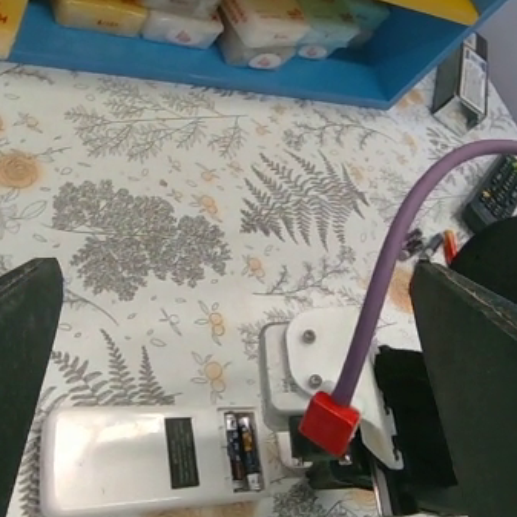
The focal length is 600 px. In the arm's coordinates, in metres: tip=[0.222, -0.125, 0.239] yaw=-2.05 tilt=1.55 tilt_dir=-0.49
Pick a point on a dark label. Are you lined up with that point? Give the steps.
Dark label: at (181, 448)
Where the gripper would land if it went straight down: (9, 473)
Gap right in the image ≈ 0.085 m
Gap up in the image ≈ 0.021 m
Image right, in the arm's axes = (cos(yaw), sin(yaw)) = (cos(-2.05), sin(-2.05)) = (-0.461, -0.887)
Image up, in the arm's axes = (-sin(yaw), cos(yaw)) = (0.887, -0.461)
Move = gap right × image right + gap up × image up = 0.085 × (-0.461, -0.887) + 0.021 × (0.887, -0.461) = (-0.021, -0.085) m
Goal = tip + move = (0.222, -0.125) + (-0.021, -0.085) = (0.201, -0.210) m
Length of the move = √((-0.021)² + (-0.085)²) = 0.088 m
Lined up (within 0.02 m)? 0.088 ≥ 0.02, so no
